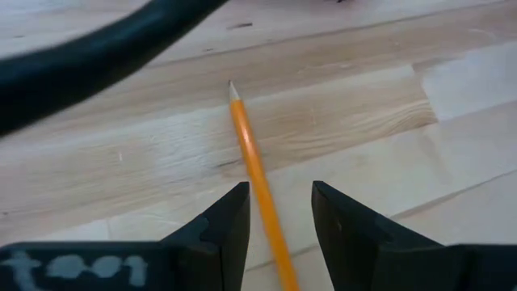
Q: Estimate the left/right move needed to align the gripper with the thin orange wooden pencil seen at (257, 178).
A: 0.01 m left
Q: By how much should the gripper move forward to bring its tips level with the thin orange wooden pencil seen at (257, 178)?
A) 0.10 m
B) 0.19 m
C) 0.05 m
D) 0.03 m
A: D) 0.03 m
